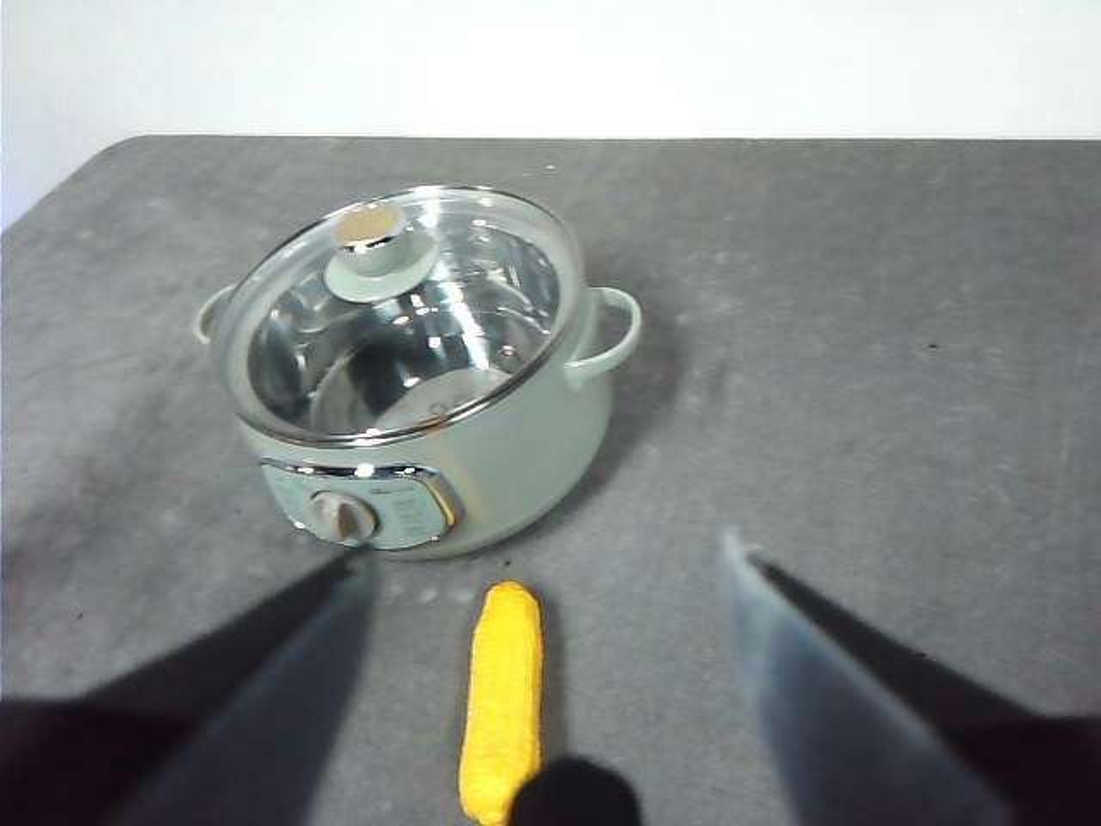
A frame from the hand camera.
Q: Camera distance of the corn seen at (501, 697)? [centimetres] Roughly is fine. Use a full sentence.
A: The corn seen at (501, 697) lies at roughly 41 centimetres from the camera.
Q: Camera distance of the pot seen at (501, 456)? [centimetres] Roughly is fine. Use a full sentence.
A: The pot seen at (501, 456) lies at roughly 44 centimetres from the camera.
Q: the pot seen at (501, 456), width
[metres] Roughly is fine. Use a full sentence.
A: The pot seen at (501, 456) is roughly 0.23 metres across.
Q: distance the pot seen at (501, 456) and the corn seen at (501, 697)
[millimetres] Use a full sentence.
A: The estimated distance from the corn seen at (501, 697) to the pot seen at (501, 456) is 129 millimetres.
